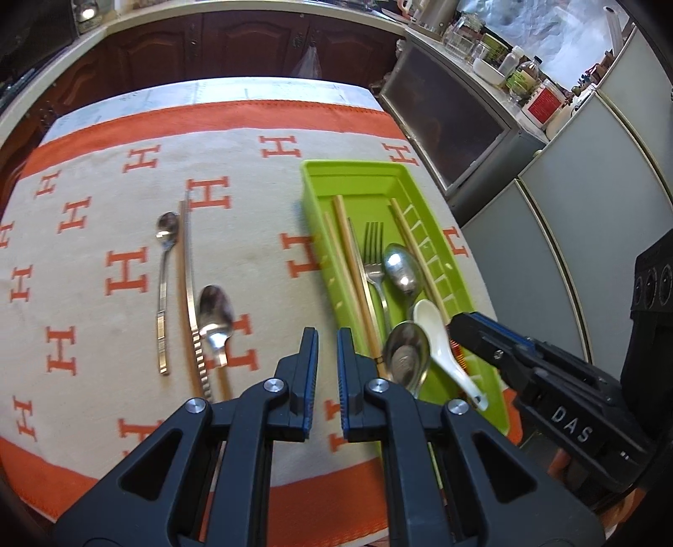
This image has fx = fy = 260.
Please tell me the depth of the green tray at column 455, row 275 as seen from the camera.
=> About 21.7 cm
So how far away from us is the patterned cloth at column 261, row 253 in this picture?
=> About 22.3 cm
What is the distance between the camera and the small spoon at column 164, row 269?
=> About 19.1 cm
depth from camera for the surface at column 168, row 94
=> About 29.8 cm
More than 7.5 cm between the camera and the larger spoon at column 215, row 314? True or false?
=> True
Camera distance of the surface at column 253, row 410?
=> About 6.8 cm
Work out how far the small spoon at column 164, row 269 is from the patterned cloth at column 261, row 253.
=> About 8.9 cm
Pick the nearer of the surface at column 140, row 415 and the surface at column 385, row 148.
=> The surface at column 140, row 415
